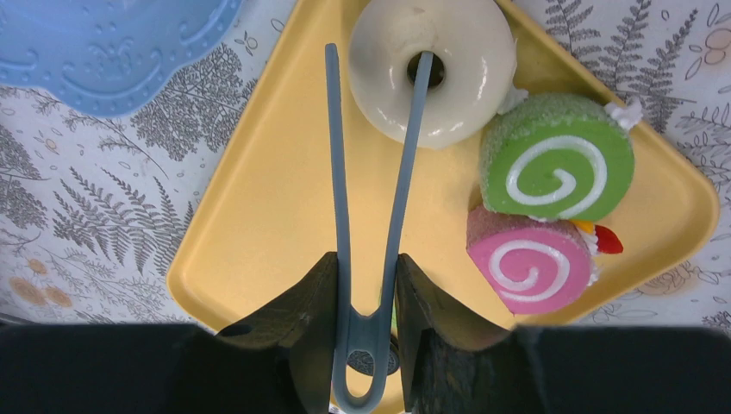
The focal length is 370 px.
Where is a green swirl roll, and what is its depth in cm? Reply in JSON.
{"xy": [557, 157], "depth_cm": 14.9}
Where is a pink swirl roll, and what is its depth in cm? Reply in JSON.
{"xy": [531, 258], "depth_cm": 17.7}
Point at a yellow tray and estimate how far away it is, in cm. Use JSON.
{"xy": [259, 236], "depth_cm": 25.7}
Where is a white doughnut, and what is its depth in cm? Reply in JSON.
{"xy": [458, 29], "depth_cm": 13.7}
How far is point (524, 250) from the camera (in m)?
0.175
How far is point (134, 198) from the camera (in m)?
0.271
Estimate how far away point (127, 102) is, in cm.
20.0
